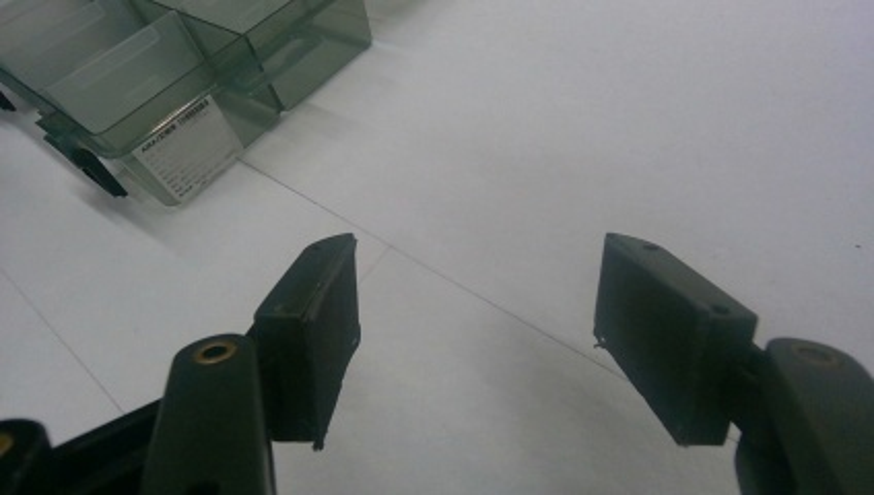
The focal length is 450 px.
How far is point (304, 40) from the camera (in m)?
0.190
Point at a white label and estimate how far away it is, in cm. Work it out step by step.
Pixel: (186, 153)
Opposite edges: (154, 178), (226, 123)
Size in the image = sqrt((226 - 154)^2 + (178 - 123)^2) = 91 px
True size: about 3.4 cm
Distance from the camera = focal length * true size / size in the image = 450 * 3.4 / 91 = 16.8 cm
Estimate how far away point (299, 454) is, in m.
0.125
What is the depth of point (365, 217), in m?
0.167
